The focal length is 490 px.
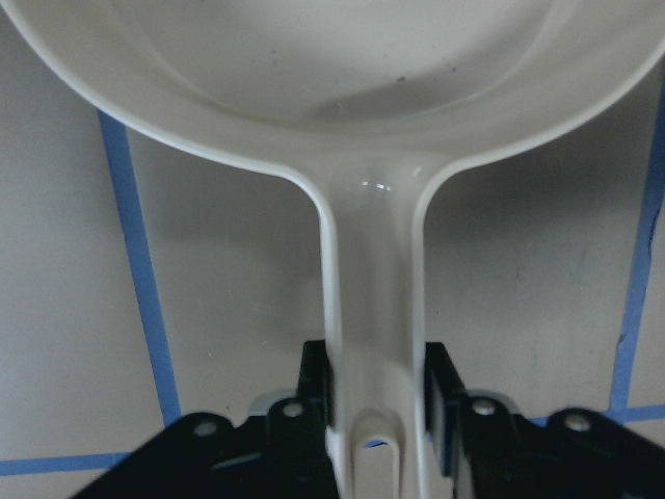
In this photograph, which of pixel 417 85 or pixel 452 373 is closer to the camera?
pixel 452 373

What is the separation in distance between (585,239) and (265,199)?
151 millimetres

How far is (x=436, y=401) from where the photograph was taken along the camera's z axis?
0.131 m

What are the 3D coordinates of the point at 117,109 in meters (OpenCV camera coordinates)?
(-0.064, -0.040, 0.140)

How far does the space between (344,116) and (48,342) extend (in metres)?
0.175

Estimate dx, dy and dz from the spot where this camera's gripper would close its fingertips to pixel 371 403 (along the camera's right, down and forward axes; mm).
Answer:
(-1, 12, 0)

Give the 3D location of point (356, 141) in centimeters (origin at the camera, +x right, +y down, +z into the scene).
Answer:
(0.6, -4.0, 18.3)

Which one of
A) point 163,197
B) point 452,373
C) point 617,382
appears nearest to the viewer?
point 452,373

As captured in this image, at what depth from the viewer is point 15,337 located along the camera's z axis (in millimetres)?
229

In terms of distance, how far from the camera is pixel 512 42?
19.2cm

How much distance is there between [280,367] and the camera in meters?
0.243

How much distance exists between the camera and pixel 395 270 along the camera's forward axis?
157 mm

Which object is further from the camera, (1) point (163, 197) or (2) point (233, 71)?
(1) point (163, 197)

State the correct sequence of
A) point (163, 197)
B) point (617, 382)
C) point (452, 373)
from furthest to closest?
1. point (617, 382)
2. point (163, 197)
3. point (452, 373)

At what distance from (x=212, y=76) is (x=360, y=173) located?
79mm

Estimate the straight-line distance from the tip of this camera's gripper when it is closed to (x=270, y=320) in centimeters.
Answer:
8.8

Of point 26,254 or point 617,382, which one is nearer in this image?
point 26,254

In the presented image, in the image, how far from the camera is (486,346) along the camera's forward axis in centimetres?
24.6

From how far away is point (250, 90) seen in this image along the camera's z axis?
193 millimetres

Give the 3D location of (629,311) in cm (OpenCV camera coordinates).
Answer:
(14.5, 3.2, 24.4)

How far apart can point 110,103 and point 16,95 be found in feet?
0.284

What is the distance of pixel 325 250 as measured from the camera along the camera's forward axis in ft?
0.495

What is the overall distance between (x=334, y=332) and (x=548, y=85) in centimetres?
11.4

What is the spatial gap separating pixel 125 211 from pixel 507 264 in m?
0.177

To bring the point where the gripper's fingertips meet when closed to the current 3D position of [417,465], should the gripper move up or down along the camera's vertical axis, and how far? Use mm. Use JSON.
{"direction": "down", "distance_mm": 30}

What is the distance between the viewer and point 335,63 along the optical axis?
193 mm

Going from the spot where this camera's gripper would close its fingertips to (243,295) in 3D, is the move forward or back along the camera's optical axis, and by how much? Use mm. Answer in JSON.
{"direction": "forward", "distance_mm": 70}
